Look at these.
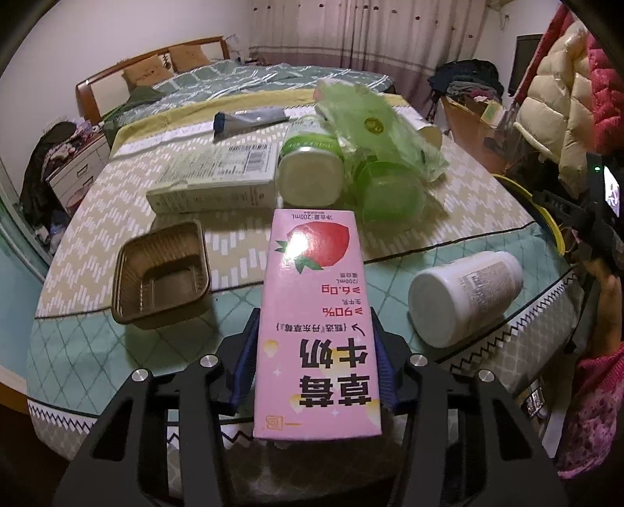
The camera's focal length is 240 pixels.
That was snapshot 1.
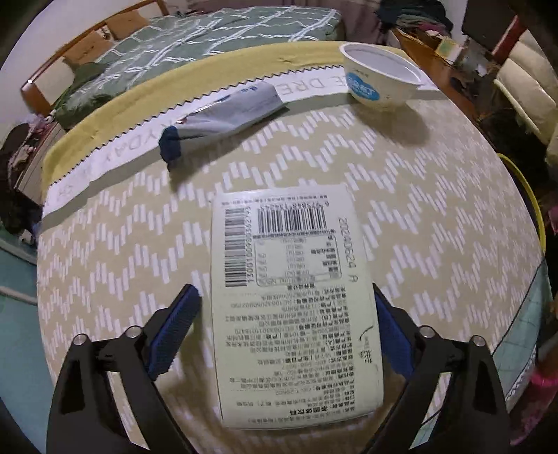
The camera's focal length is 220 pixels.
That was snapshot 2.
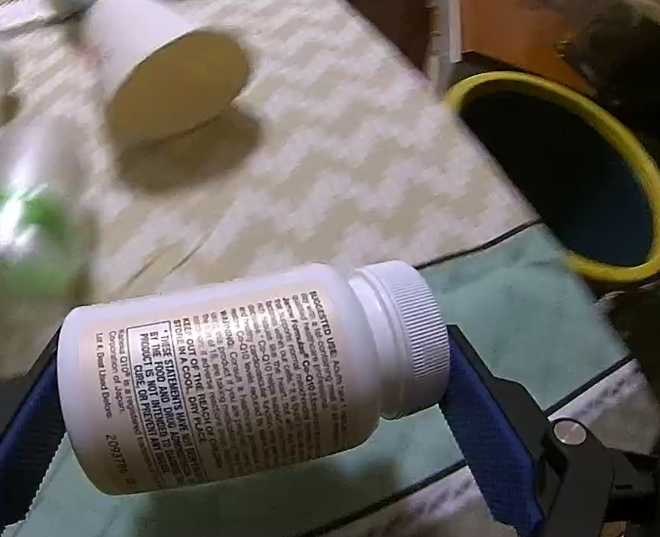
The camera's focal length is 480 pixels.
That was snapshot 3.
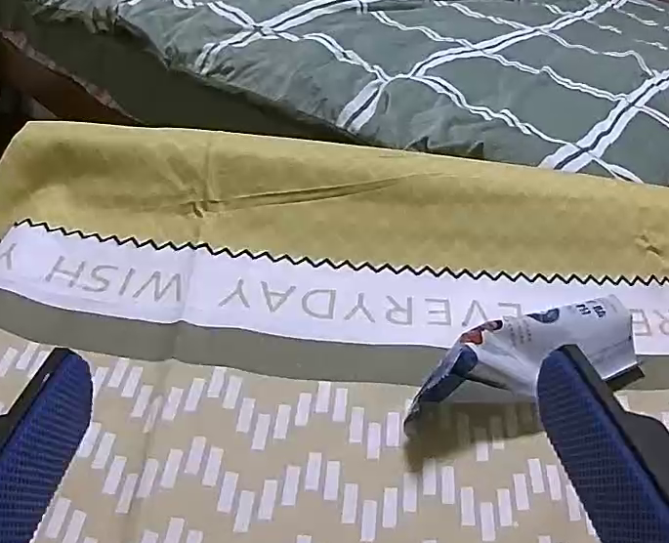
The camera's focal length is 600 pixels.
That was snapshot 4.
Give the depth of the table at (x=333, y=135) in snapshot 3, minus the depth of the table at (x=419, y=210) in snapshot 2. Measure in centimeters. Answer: 11.0 centimeters.
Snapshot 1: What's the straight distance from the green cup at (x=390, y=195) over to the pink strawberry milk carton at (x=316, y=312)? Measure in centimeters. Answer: 11.7 centimeters.
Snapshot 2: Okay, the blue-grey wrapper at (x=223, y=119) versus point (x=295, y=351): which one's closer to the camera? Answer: Point (x=295, y=351).
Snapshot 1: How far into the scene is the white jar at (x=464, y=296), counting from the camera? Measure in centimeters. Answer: 10.4 centimeters.
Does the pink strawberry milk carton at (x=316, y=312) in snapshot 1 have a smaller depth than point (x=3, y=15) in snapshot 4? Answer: Yes.
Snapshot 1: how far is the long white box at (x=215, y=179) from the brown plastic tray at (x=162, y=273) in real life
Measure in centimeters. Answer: 8.6 centimeters.
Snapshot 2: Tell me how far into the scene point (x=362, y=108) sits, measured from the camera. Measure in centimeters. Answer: 18.7 centimeters.
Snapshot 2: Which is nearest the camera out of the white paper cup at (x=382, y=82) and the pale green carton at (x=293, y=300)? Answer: The pale green carton.
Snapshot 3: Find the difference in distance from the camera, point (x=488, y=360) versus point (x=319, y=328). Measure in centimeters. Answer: 9.3 centimeters.
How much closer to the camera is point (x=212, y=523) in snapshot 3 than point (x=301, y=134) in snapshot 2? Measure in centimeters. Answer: 3.1 centimeters.
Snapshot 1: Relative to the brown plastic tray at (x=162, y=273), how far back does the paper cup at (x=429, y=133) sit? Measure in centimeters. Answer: 6.9 centimeters.
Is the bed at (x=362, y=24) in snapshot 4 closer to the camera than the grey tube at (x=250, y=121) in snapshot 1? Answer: No.
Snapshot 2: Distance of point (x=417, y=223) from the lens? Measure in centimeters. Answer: 13.7 centimeters.
